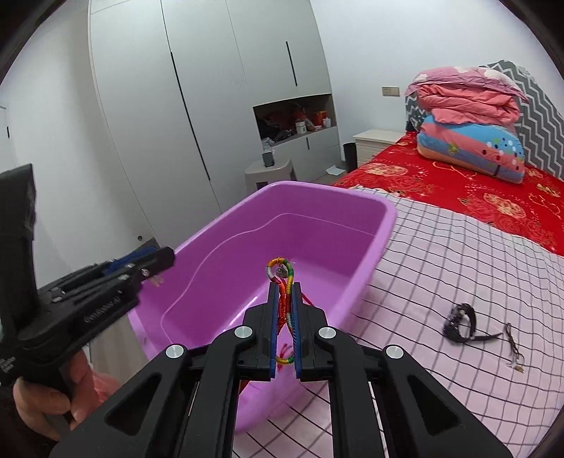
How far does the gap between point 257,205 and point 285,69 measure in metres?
1.732

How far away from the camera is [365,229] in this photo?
13.51 inches

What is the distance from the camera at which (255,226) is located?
0.408 meters

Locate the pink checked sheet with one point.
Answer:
[476, 268]

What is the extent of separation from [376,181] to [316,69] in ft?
5.481

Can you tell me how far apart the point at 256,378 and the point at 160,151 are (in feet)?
4.695

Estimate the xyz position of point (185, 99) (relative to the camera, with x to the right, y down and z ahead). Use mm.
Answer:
(-624, -903, 1070)

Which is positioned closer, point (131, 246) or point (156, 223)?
point (156, 223)

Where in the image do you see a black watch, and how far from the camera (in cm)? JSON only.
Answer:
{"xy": [460, 322], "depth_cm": 25.1}

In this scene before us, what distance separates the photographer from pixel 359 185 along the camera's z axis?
75.7 cm

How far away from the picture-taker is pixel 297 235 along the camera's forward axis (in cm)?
45.7

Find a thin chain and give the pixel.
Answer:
(513, 347)

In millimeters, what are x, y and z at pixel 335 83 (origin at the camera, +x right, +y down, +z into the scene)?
(536, -1627, 1773)

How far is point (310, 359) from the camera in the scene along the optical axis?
6.9 cm

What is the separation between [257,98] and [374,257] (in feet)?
5.401

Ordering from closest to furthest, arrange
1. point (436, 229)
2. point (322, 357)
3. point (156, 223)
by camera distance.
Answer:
point (322, 357) < point (436, 229) < point (156, 223)

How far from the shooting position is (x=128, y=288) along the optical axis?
3.78 inches

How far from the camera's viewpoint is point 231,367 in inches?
2.39

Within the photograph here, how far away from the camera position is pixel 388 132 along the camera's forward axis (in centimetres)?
163.9

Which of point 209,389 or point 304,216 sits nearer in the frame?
point 209,389
